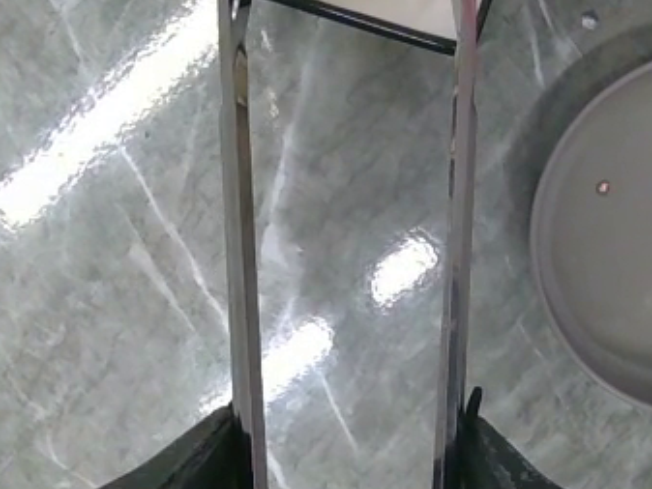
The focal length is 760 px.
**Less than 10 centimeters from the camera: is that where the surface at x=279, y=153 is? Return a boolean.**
false

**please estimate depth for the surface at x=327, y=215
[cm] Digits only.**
25.1

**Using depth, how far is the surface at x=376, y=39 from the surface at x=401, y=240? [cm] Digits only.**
6.3

